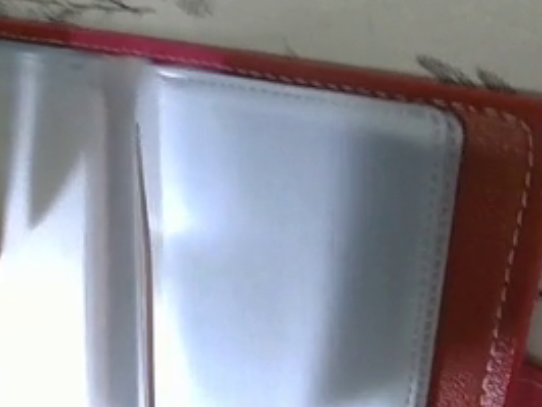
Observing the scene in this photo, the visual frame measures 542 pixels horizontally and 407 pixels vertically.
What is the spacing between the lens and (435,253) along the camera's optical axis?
5.07 inches

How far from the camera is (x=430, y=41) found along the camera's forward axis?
127 mm

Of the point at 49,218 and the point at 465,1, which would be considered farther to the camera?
the point at 49,218

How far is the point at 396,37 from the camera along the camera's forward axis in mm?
129

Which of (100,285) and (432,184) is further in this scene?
(100,285)

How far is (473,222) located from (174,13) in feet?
0.223

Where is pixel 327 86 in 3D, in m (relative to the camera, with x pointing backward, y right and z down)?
(-0.135, 0.009, -0.019)

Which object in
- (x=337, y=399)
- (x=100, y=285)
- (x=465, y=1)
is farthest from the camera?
(x=100, y=285)

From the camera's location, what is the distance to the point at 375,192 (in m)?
0.131

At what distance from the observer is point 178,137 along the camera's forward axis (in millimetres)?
151

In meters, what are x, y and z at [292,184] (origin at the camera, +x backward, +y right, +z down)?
(-0.140, 0.003, -0.003)

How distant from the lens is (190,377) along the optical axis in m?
0.165

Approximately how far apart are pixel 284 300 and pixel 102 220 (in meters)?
0.047

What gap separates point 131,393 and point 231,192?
62 mm

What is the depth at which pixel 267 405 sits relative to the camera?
0.506ft

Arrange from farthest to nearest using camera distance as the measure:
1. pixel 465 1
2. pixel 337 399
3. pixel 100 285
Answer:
pixel 100 285 → pixel 337 399 → pixel 465 1

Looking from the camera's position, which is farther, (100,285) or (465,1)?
(100,285)

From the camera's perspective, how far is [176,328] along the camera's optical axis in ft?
0.537

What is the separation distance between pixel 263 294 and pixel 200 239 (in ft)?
0.055

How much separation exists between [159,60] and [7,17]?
0.050 metres

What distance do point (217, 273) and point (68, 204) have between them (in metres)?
0.042

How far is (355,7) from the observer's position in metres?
0.132

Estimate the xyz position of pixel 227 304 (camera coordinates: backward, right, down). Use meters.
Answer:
(-0.154, -0.009, 0.019)
